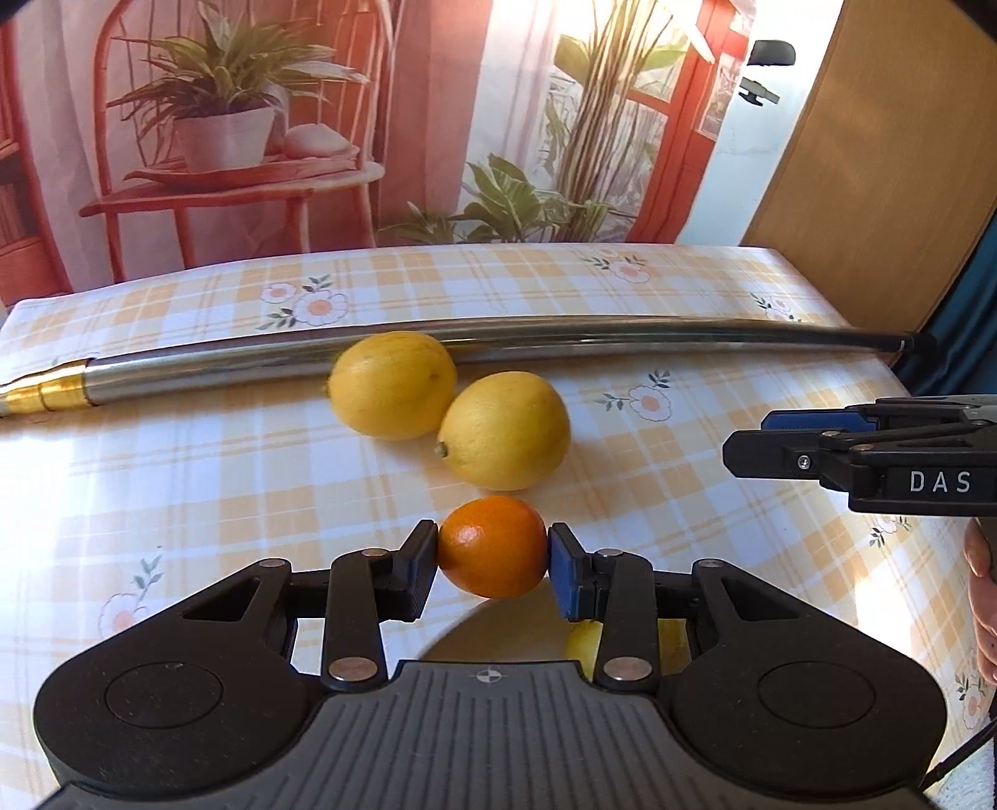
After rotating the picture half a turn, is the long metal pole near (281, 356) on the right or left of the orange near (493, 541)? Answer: right
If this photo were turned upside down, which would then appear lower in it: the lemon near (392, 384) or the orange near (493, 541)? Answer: the lemon
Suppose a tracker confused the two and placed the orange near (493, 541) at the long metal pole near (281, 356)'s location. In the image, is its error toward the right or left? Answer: left
